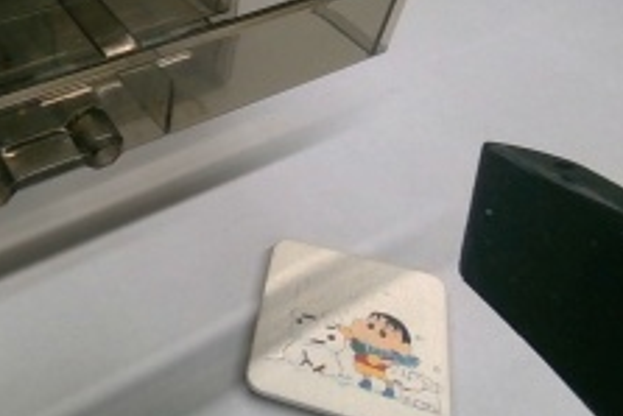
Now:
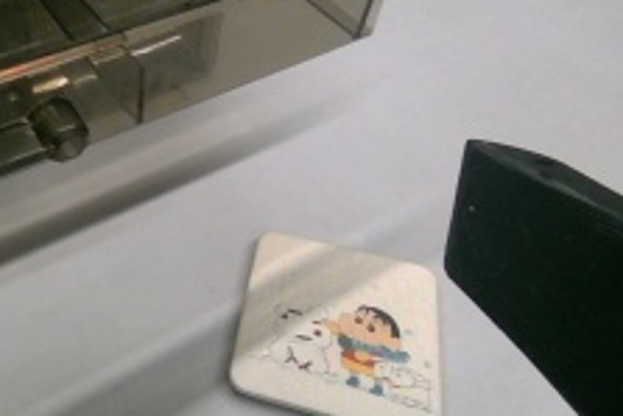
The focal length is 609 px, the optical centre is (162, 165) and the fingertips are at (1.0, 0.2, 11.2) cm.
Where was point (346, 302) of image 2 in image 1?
[358, 308]
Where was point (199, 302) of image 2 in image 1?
[217, 307]
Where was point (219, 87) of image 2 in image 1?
[240, 100]
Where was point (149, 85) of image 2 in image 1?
[176, 97]
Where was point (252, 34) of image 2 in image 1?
[273, 50]
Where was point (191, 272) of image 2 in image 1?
[209, 277]
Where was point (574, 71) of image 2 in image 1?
[580, 87]
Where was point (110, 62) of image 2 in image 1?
[137, 74]
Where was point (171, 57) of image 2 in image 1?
[194, 70]
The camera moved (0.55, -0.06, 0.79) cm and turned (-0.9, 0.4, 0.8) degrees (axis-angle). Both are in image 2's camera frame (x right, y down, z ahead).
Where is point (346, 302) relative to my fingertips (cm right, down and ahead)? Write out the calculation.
Same point in image 1: (358, 308)
Lens distortion: small
Corrected for the turn = (358, 308) rotated by (0.9, -0.4, -0.8) degrees = (355, 295)
Parallax in x = 355 − 346 = 9 px, too small to triangulate
Estimated depth ≈ 19.0 cm
Right of the camera = (x − centre x) × depth ÷ focal length = (346 − 162) × 19.0 ÷ 609 = 5.7 cm
Down from the camera = (y − centre y) × depth ÷ focal length = (302 − 165) × 19.0 ÷ 609 = 4.3 cm
Offset = (right, down, depth) − fingertips = (5.7, 4.3, 19.0) − (1.0, 0.2, 11.2) = (4.7, 4.1, 7.8) cm
Between the fingers? no
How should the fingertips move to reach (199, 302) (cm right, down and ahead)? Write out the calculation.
Same point in image 1: (217, 307)
Lens distortion: small
Corrected for the turn = (217, 307) rotated by (0.9, -0.4, -0.8) degrees = (214, 296)
Parallax in x = 214 − 199 = 15 px
Pixels from centre = 214 − 162 = 52 px
Depth = (focal length × move right − pixels from centre × move ahead) ÷ parallax = (609 × 0.55 − 52 × 0.79) ÷ 15 = (334.95 − 41.08) ÷ 15 = 293.87 ÷ 15 = 19.6 cm
Right of the camera = (x − centre x) × depth ÷ focal length = (199 − 162) × 19.6 ÷ 609 = 1.2 cm
Down from the camera = (y − centre y) × depth ÷ focal length = (302 − 165) × 19.6 ÷ 609 = 4.4 cm
Offset = (right, down, depth) − fingertips = (1.2, 4.4, 19.6) − (1.0, 0.2, 11.2) = (0.2, 4.2, 8.4) cm
Between the fingers? no
